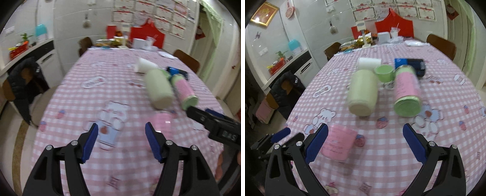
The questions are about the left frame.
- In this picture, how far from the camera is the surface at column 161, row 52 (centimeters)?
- 68.9 centimeters or so.
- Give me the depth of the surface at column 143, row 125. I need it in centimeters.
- It's 21.8 centimeters away.
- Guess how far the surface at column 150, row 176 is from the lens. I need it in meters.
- That's 0.132 meters.
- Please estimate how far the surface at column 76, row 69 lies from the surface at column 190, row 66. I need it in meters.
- It's about 0.971 meters.
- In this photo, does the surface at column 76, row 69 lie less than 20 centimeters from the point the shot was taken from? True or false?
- False
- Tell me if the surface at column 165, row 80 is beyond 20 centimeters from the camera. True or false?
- True
